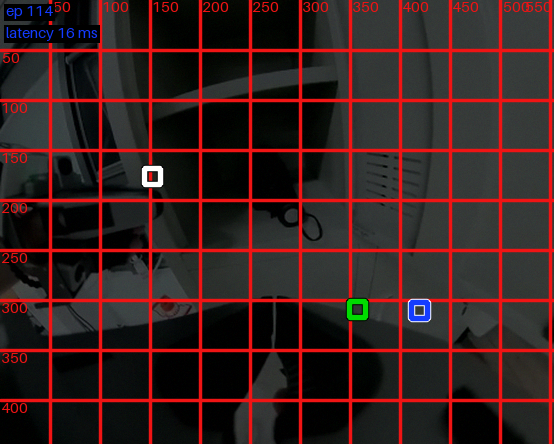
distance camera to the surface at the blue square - 0.370 m
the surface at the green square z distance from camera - 0.334 m
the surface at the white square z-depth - 0.202 m
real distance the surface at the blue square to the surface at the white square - 0.605 m
